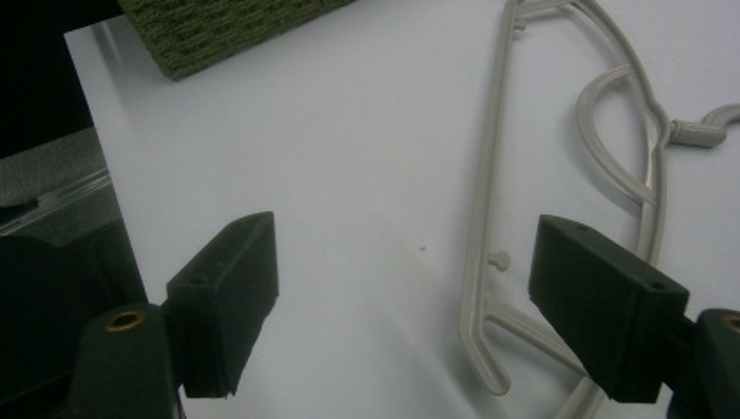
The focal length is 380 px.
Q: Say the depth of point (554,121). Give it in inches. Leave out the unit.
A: 9.8
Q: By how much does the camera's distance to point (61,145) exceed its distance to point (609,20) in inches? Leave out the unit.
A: 42.2
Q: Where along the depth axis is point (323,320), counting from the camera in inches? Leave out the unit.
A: 7.4
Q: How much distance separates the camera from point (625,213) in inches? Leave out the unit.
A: 8.0
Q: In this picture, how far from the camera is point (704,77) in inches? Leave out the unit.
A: 10.1
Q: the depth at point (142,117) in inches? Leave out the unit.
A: 12.1
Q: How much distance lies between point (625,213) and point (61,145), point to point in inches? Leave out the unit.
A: 67.8
